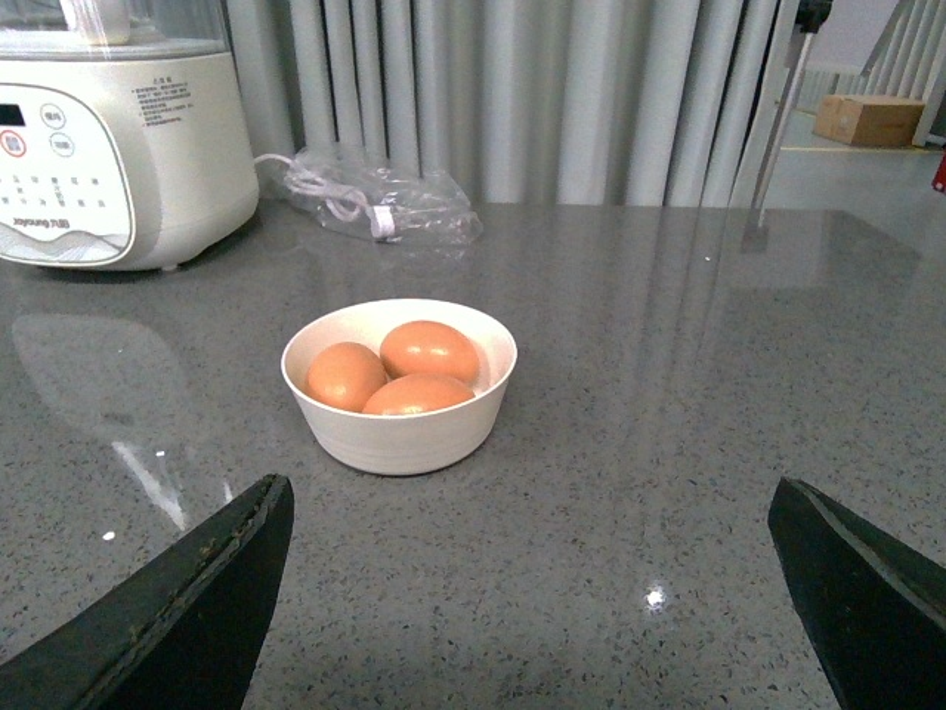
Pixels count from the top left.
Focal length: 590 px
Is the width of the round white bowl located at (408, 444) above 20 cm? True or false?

False

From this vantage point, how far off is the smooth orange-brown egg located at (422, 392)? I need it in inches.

10.8 in

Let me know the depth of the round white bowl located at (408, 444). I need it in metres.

0.265 m

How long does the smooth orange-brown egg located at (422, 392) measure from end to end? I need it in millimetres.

48 mm

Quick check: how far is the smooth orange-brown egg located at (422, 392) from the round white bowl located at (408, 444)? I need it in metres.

0.025 m

